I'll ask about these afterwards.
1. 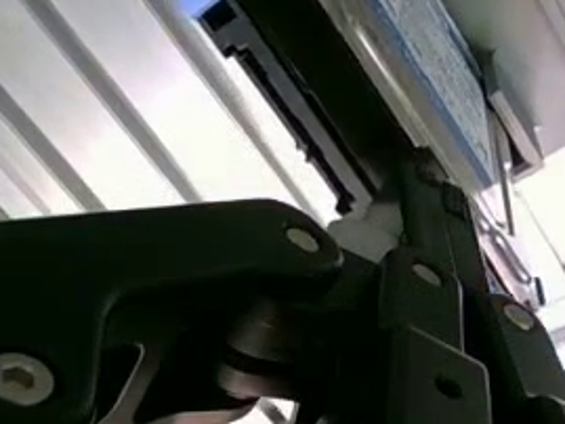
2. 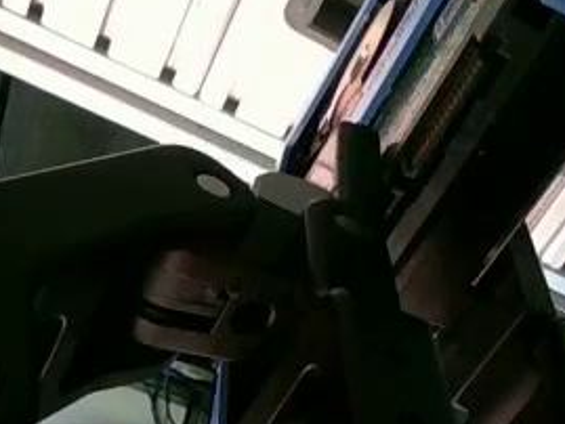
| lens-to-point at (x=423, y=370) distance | 9 cm. |
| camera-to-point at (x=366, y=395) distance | 8 cm. |
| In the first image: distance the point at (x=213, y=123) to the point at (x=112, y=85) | 4 cm. |
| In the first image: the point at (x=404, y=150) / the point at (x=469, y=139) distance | 4 cm. |
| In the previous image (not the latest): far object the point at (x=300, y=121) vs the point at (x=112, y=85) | The point at (x=112, y=85). |
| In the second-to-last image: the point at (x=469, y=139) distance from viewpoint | 20 cm. |
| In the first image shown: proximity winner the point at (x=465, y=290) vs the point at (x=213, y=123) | The point at (x=465, y=290). |
